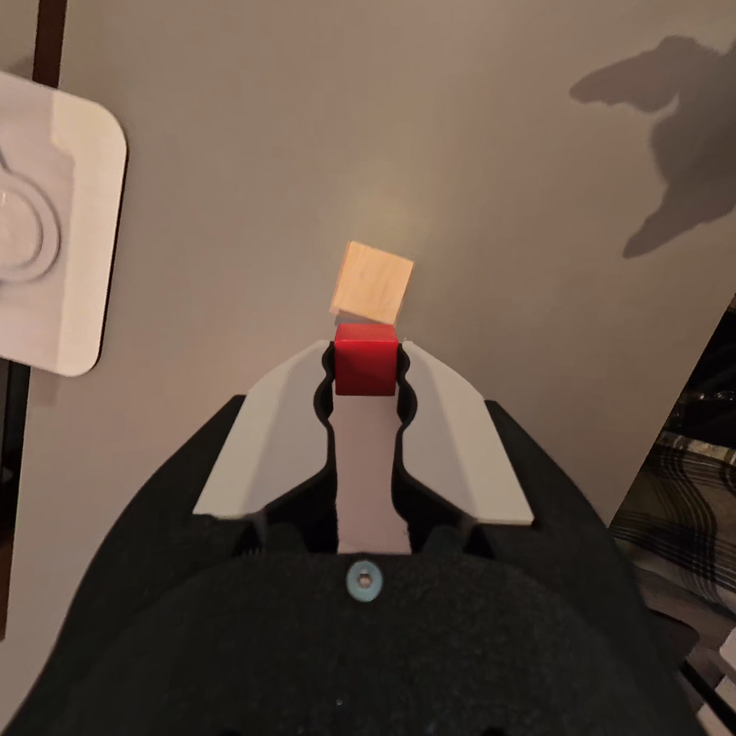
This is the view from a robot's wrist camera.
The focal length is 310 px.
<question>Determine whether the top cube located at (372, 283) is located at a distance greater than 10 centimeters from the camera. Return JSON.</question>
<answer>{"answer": true}</answer>
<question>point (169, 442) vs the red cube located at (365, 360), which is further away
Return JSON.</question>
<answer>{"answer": "point (169, 442)"}</answer>
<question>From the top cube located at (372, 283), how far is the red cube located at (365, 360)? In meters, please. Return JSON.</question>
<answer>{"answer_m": 0.077}</answer>
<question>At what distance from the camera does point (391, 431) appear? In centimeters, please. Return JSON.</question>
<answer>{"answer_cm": 29.5}</answer>
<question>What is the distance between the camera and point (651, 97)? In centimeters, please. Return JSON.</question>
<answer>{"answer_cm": 23.6}</answer>
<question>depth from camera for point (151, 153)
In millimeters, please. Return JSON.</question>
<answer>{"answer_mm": 252}</answer>
